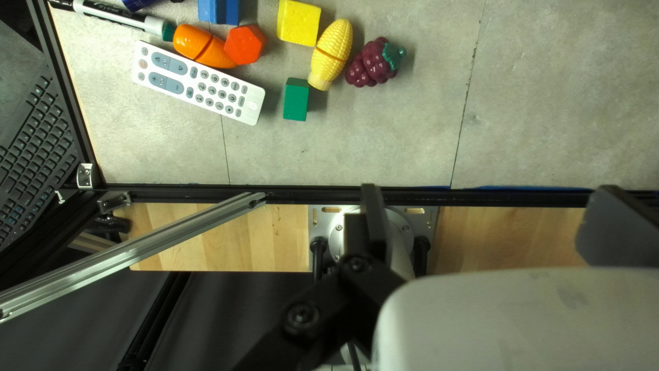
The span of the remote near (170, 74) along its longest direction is 149 millimetres.
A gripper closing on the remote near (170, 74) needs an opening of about 47 millimetres.
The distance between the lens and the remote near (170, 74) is 417 millimetres.
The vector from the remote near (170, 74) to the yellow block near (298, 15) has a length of 161 millimetres.
